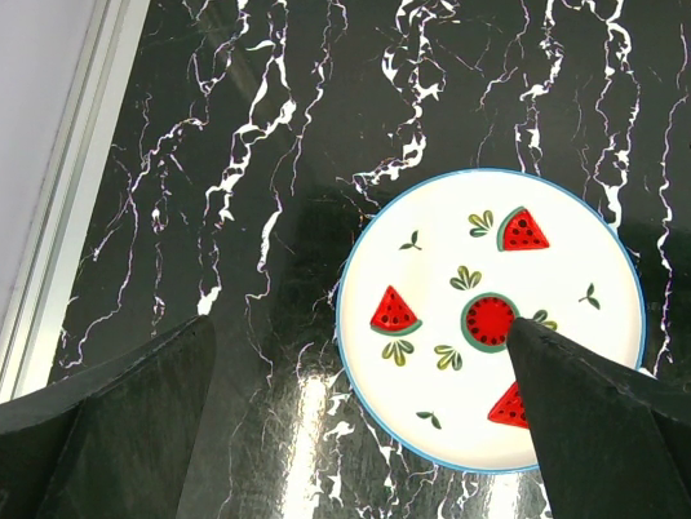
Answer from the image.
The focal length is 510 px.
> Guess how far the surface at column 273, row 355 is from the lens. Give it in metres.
0.369 metres
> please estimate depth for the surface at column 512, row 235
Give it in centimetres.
35.4 centimetres
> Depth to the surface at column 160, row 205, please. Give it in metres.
0.404 metres
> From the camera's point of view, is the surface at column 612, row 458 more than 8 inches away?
no
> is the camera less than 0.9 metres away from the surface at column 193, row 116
yes
